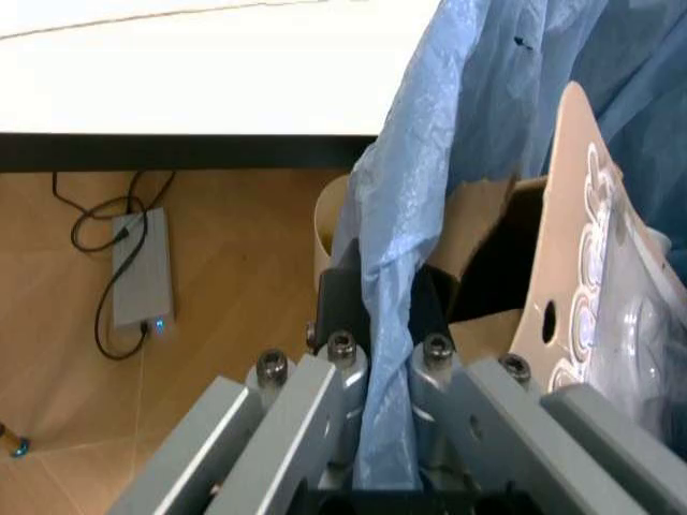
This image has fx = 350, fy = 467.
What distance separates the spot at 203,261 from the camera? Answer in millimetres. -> 985 millimetres
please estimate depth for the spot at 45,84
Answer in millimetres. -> 196 millimetres
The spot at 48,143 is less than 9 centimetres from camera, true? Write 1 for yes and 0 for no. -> 0
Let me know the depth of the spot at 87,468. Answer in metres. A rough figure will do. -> 0.76 metres
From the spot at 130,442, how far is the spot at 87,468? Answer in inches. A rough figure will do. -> 3 inches
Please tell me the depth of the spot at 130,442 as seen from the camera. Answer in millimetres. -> 797 millimetres
